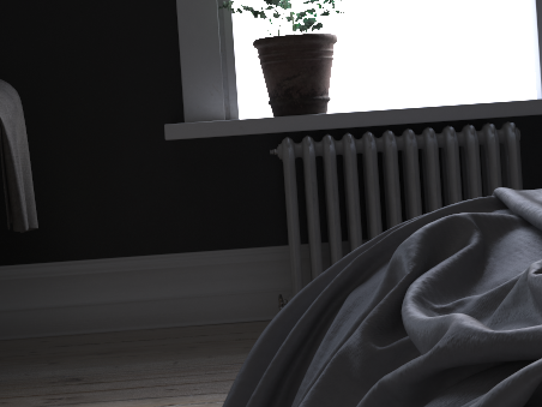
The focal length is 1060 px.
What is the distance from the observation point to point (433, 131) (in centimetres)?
446

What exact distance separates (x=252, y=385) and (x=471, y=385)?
116cm

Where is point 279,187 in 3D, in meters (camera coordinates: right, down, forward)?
(0.04, -0.07, 4.85)

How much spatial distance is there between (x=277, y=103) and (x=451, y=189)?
827 mm

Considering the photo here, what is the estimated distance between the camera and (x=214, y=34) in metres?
4.66

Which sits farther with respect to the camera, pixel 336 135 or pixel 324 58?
pixel 336 135

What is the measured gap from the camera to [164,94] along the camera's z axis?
15.8 feet

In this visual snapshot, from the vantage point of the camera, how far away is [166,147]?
484 cm

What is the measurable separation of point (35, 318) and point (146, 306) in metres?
0.50

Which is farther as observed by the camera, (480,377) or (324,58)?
(324,58)

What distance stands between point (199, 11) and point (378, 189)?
1111mm

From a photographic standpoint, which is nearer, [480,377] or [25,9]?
[480,377]

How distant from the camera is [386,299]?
1.59 metres

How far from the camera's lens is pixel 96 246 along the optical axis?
16.0ft

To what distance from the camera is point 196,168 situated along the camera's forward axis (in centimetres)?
484

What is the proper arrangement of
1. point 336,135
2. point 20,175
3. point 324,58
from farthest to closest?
point 336,135 > point 324,58 > point 20,175

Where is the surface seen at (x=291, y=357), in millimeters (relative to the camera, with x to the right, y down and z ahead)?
(42, 300, 2113)

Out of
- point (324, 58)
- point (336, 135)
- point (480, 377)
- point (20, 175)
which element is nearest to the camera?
point (480, 377)

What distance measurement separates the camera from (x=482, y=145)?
459 centimetres

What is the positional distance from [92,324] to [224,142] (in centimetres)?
101

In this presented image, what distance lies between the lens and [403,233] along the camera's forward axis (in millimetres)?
2149

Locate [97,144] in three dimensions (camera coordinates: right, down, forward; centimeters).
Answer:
(-78, -27, 484)

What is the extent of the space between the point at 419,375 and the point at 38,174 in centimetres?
389
